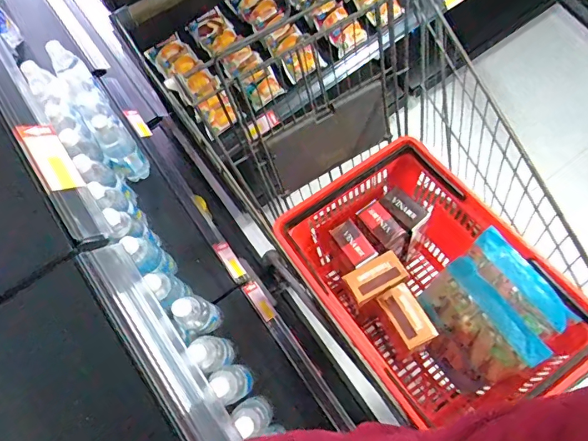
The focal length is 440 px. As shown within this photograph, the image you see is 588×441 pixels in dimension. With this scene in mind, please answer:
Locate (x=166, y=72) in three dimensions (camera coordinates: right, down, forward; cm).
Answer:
(-33.2, -38.5, 114.7)

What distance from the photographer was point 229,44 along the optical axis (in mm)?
1160

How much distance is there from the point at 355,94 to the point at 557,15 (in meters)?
0.87

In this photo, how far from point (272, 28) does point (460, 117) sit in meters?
0.58

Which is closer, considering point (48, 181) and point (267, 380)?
point (48, 181)

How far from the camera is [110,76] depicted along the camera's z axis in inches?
46.42

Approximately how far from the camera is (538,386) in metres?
0.69

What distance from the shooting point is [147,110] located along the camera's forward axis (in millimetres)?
1398

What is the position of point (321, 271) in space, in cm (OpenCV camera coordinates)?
(6.0, 11.1, 96.8)

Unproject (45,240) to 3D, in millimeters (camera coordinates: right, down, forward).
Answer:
(-319, 25, 565)

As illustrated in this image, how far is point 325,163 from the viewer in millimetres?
988

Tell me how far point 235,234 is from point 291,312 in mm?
296

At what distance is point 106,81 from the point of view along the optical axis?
46.26 inches

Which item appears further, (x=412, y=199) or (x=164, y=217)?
(x=164, y=217)

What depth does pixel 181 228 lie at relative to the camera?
1054 millimetres

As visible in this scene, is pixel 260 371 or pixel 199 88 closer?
pixel 260 371

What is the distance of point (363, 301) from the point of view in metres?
0.80

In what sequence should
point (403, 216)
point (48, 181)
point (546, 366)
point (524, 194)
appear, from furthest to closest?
1. point (403, 216)
2. point (524, 194)
3. point (546, 366)
4. point (48, 181)

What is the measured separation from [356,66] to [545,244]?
1.481 ft

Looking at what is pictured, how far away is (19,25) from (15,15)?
3.1cm

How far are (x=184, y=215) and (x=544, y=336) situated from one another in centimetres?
78.2

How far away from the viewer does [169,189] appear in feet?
3.58

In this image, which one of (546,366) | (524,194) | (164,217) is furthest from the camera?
(164,217)
